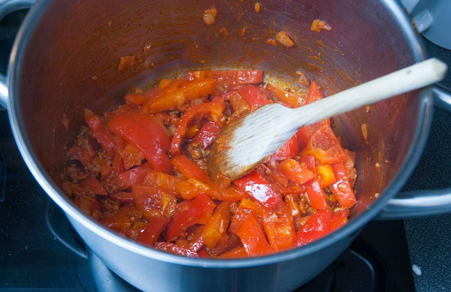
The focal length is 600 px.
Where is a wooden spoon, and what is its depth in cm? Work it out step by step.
Location: (288, 121)
Edge pixels: (210, 158), (445, 64)
Span in pixels = √((445 - 210)² + (158 - 64)²) = 253 px
Actual span ≈ 16.8 cm
Depth = focal length × actual span / span in pixels = 600 × 16.8 / 253 = 39.8 cm
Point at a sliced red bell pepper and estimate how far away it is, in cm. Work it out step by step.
Location: (229, 76)
Edge pixels: (188, 75), (262, 77)
Span in pixels = √((262 - 188)² + (77 - 75)²) = 74 px
Actual span ≈ 6.3 cm
Depth = focal length × actual span / span in pixels = 600 × 6.3 / 74 = 51.1 cm
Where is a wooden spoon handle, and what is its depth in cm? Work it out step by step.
Location: (372, 91)
Edge pixels: (294, 119), (447, 66)
Span in pixels = √((447 - 294)² + (119 - 66)²) = 162 px
Actual span ≈ 9.4 cm
Depth = focal length × actual span / span in pixels = 600 × 9.4 / 162 = 34.8 cm
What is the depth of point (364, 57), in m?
0.424
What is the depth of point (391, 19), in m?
0.383
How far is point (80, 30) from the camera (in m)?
0.416
